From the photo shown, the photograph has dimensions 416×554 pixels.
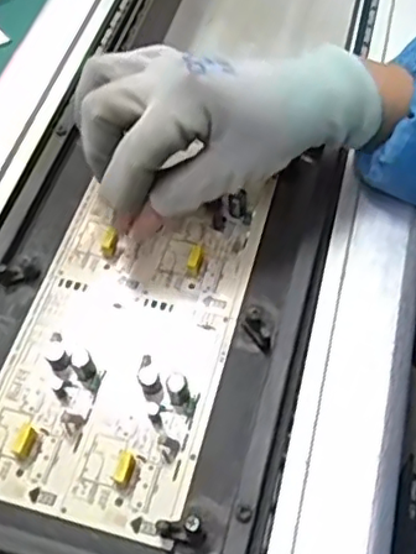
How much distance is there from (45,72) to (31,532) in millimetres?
275

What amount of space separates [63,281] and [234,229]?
9.6 cm

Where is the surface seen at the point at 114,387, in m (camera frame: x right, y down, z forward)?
(-0.045, 0.052, 0.347)

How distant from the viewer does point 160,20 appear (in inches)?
21.92

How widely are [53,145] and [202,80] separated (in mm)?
139

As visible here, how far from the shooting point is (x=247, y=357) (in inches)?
13.89

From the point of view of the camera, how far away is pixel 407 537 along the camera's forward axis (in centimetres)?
37.4

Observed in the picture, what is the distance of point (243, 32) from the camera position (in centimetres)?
63.8

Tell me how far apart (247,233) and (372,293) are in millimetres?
77

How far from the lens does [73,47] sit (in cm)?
45.3

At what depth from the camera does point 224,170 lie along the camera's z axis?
0.333 meters

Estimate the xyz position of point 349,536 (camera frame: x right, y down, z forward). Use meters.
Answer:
(0.058, 0.105, 0.301)

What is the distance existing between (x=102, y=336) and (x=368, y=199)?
0.160m

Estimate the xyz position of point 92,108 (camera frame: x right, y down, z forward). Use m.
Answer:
(-0.056, -0.082, 0.334)

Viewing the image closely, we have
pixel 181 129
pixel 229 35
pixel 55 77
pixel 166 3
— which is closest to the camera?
pixel 181 129

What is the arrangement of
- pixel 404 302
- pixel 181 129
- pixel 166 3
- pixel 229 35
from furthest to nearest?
pixel 229 35 > pixel 166 3 > pixel 404 302 > pixel 181 129

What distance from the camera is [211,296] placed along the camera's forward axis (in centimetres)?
36.8

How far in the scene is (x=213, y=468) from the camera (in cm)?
32.8

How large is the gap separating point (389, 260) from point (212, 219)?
0.099m

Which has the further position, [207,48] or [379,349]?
[207,48]

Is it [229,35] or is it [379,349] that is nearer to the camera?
[379,349]

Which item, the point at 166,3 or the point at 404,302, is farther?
the point at 166,3

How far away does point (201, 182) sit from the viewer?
336mm
